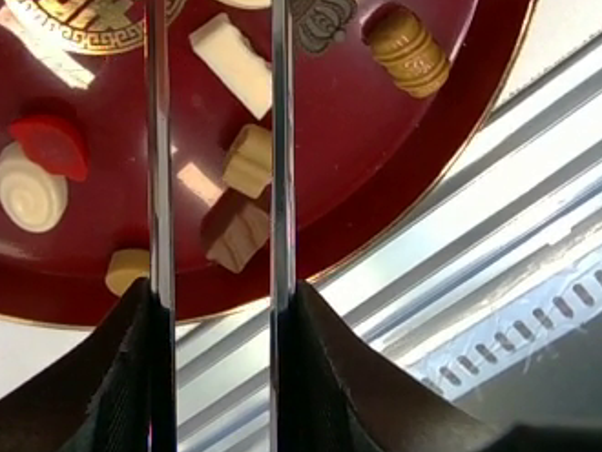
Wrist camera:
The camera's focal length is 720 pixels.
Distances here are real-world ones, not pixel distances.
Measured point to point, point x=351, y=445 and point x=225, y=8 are 211 millimetres apart.
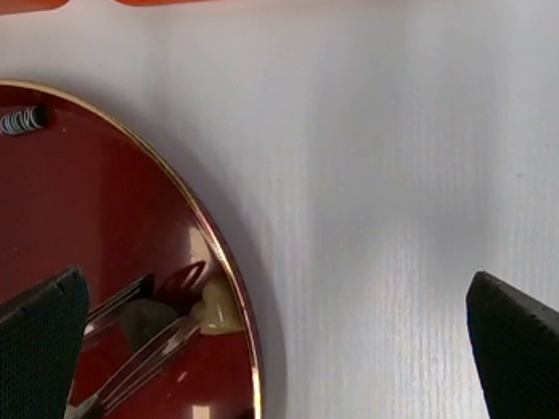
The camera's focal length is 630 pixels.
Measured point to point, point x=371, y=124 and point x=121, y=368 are 172 millimetres apart.
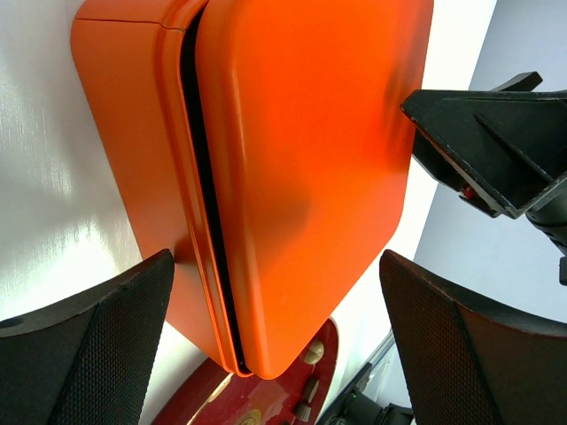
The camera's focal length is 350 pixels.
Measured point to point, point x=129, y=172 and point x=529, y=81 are 282 millimetres apart.
